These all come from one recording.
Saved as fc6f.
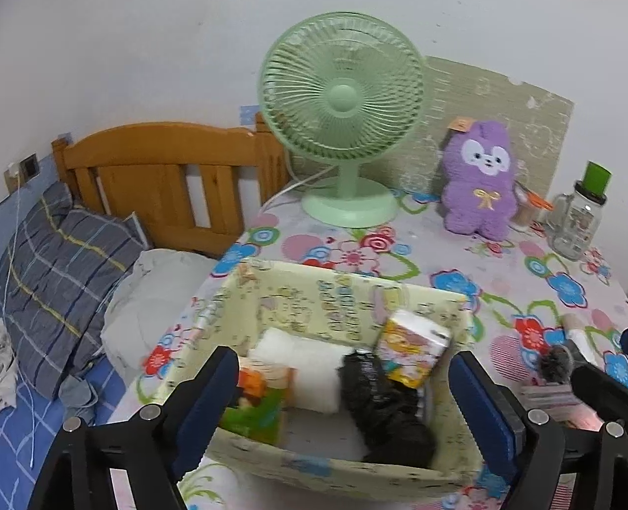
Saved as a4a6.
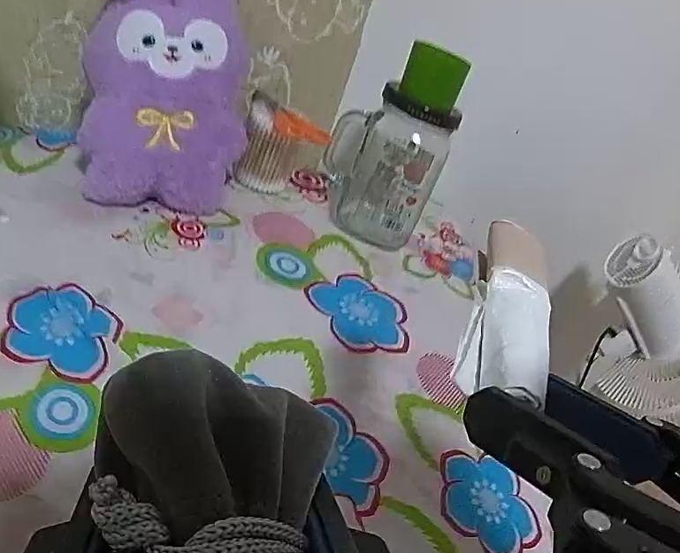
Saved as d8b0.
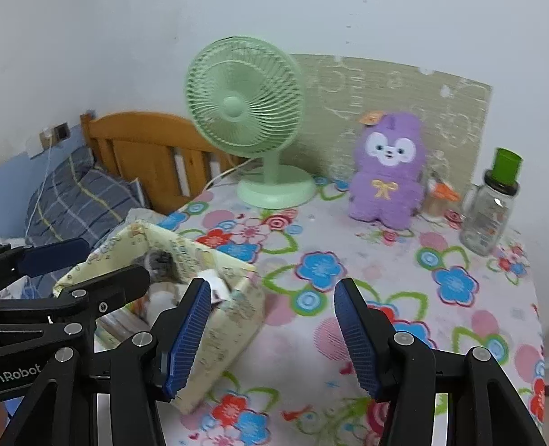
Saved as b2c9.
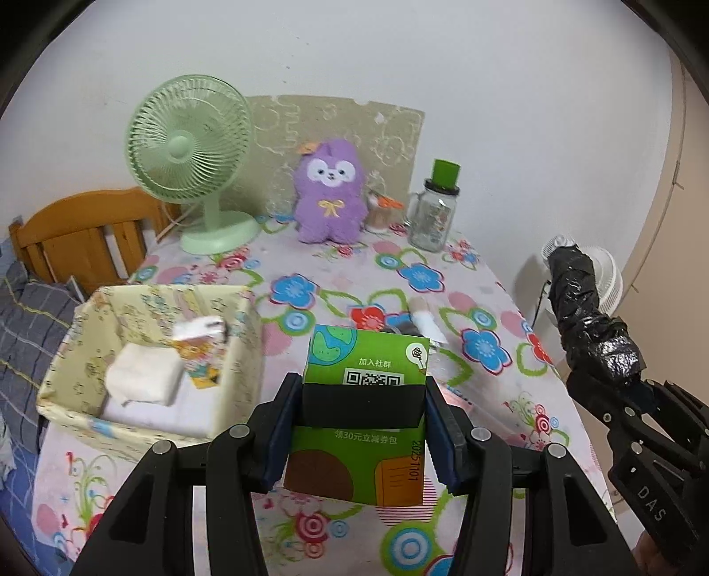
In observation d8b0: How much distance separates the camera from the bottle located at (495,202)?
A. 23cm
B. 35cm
B. 35cm
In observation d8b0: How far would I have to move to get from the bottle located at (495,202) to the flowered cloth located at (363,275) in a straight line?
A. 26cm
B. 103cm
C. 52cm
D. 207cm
A. 26cm
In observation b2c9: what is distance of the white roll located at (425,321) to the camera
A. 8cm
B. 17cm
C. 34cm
C. 34cm
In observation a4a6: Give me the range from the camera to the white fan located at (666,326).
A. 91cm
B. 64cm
B. 64cm
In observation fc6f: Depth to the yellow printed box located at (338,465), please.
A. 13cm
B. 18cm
A. 13cm
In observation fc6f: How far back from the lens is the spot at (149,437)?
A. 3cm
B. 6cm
B. 6cm
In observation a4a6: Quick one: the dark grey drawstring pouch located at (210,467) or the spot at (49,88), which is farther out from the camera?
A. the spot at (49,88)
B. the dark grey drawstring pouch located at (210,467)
A. the spot at (49,88)
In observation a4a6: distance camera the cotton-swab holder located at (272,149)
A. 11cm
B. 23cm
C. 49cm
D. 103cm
C. 49cm
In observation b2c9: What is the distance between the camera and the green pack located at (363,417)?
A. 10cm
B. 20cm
A. 10cm
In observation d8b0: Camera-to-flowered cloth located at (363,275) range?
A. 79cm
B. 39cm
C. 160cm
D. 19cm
B. 39cm
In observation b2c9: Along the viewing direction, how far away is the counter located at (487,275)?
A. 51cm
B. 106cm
A. 51cm
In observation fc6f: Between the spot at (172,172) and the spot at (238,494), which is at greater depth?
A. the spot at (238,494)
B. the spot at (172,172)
B. the spot at (172,172)
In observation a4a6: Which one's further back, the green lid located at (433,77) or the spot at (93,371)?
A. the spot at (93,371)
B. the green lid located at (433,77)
B. the green lid located at (433,77)
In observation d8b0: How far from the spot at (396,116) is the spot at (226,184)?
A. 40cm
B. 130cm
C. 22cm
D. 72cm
A. 40cm
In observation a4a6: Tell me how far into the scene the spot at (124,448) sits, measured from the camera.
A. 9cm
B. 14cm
A. 9cm
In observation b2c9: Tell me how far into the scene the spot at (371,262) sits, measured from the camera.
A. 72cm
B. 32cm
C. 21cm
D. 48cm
D. 48cm
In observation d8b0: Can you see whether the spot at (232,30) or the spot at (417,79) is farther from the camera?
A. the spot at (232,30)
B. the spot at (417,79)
A. the spot at (232,30)
